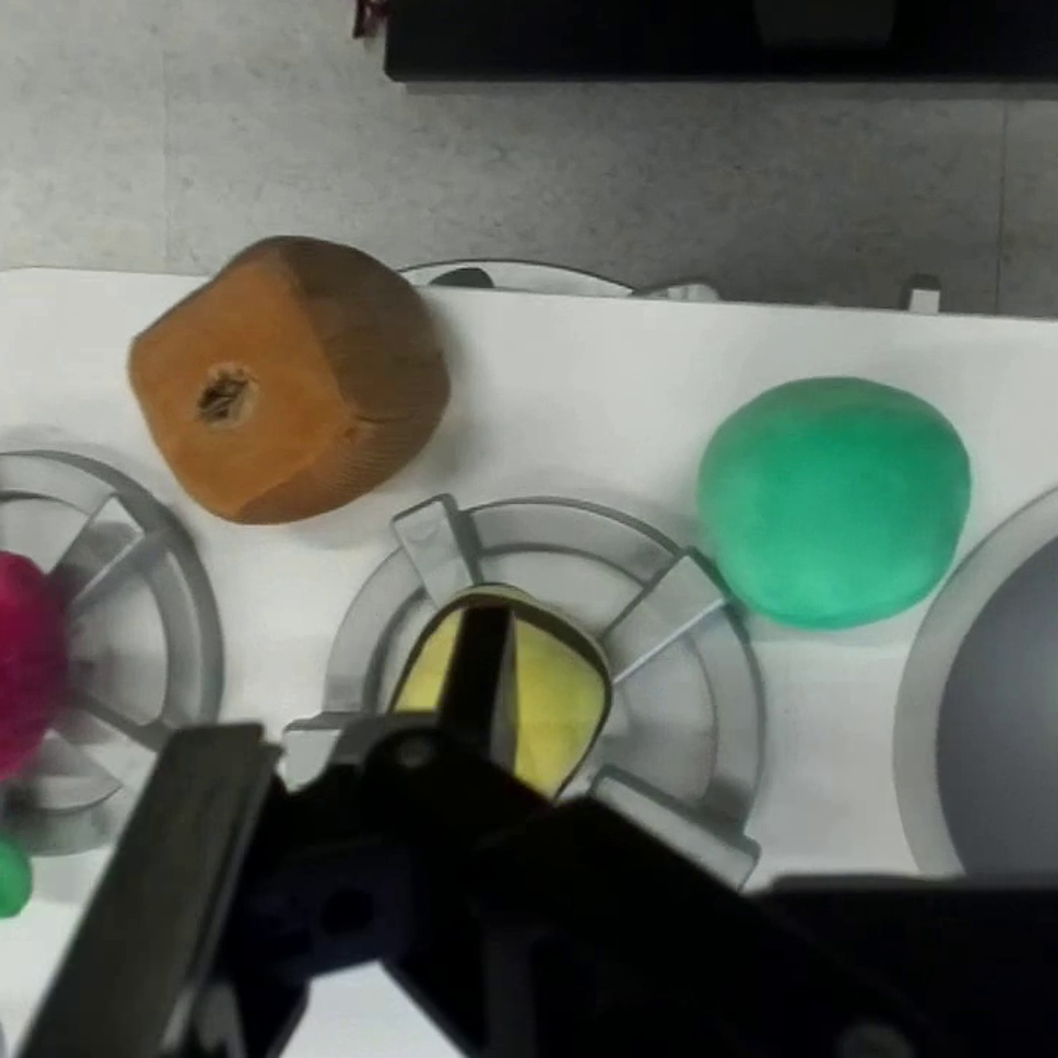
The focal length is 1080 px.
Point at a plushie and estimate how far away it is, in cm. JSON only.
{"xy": [833, 501], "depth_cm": 25.7}
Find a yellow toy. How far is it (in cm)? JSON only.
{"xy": [560, 691], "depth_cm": 26.4}
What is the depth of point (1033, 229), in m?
0.724
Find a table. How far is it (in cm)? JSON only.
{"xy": [569, 366], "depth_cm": 32.4}
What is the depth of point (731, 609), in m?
0.313
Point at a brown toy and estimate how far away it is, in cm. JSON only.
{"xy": [288, 388], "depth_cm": 28.1}
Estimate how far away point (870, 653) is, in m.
0.311
